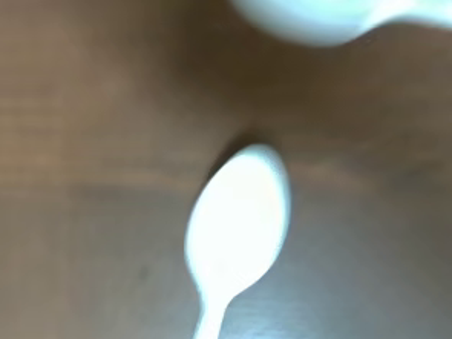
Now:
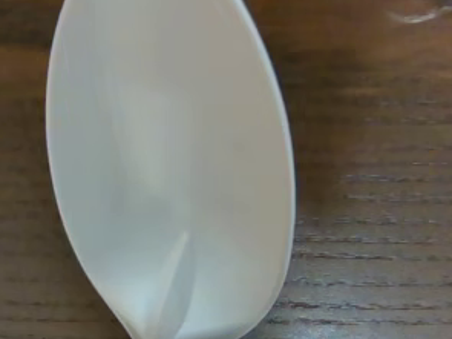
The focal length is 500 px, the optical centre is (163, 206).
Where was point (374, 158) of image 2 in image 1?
[314, 216]
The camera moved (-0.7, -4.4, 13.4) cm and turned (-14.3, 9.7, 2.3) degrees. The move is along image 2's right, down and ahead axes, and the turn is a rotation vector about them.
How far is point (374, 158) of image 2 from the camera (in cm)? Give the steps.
Same point in image 1: (314, 216)
Lens distortion: small
Corrected for the turn = (314, 216) rotated by (14.3, -9.7, -2.3) degrees = (226, 86)
Disparity in x = 226 - 374 = -148 px
Pixels from centre = 226 - 163 = 63 px
Depth = (focal length * move right - pixels from centre * move ahead) / disparity = (500 * (-0.7) - 63 * 13.4) / (-148) = (-350 - 844.2) / (-148) = -1194.2 / (-148) = 8.1 cm
